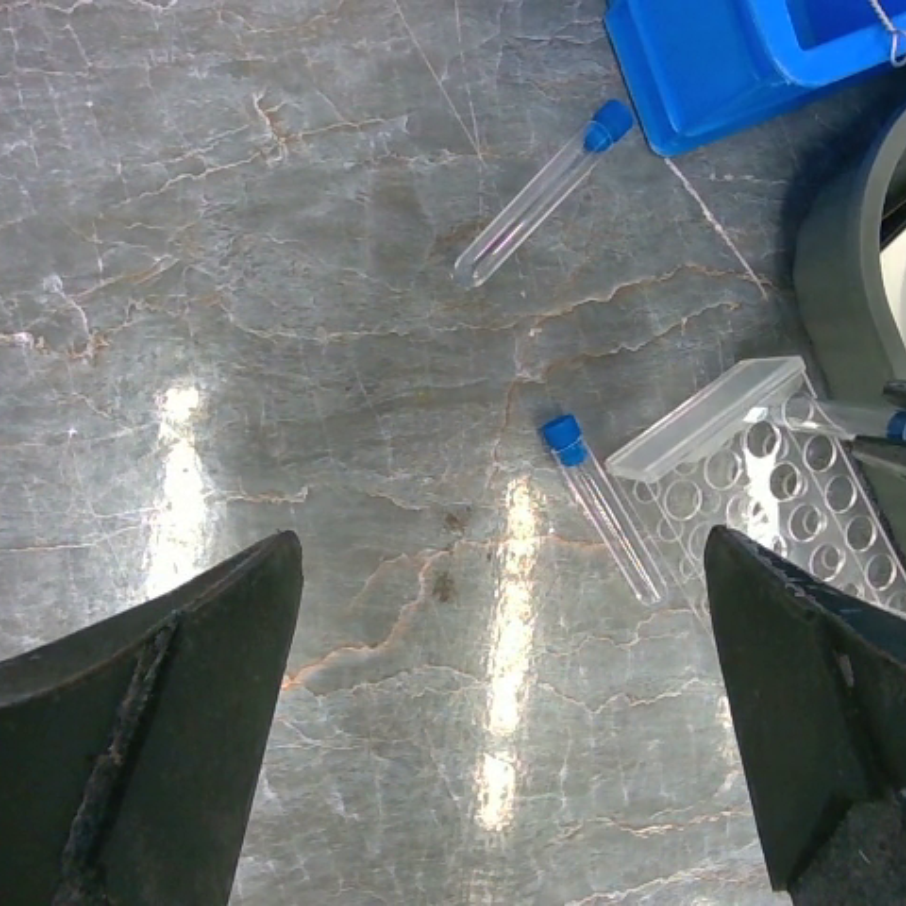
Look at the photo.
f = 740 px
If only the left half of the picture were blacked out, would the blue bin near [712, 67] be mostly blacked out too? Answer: No.
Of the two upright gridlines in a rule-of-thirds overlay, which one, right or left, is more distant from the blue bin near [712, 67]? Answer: Left.
